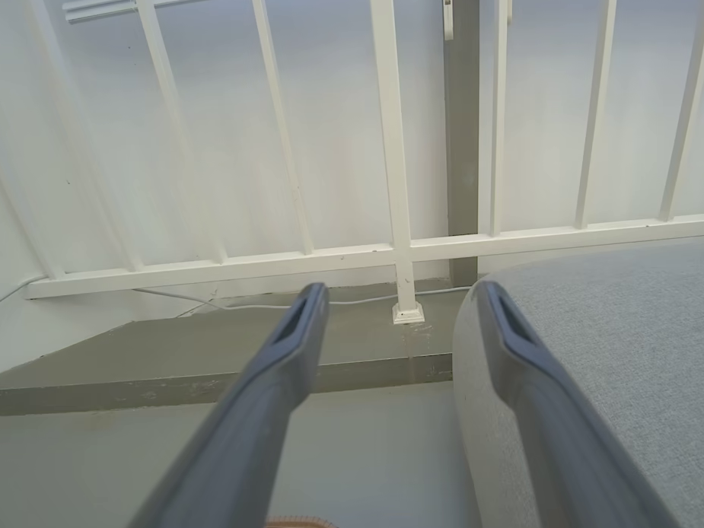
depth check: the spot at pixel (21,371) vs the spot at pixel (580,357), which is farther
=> Farther: the spot at pixel (21,371)
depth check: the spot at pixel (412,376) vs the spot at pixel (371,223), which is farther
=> Farther: the spot at pixel (371,223)
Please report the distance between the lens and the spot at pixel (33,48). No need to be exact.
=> Approximately 79 centimeters.
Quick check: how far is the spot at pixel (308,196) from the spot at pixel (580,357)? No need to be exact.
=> About 82 centimeters apart.
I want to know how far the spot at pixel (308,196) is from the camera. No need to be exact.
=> Close to 102 centimeters.
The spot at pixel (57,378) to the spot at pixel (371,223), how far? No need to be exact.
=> Somewhere around 81 centimeters.
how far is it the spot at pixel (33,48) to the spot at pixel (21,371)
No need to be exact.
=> About 71 centimeters, straight-line.
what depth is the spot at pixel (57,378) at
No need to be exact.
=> 86 centimeters from the camera.
